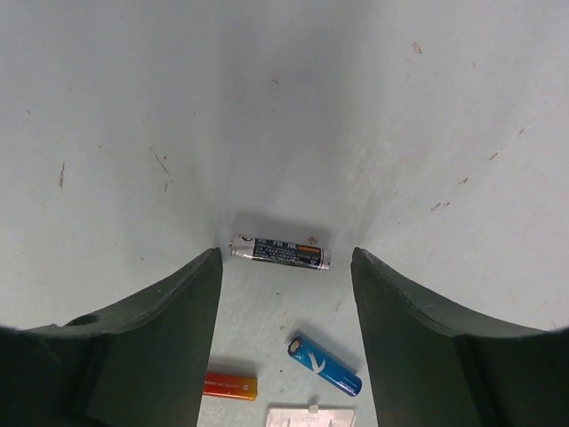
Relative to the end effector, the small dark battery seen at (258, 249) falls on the left.
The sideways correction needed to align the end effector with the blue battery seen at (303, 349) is 0.8 cm right.
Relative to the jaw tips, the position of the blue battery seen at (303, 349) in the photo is lower.
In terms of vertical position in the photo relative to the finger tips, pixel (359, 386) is further down.
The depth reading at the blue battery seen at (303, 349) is 16.5 cm.
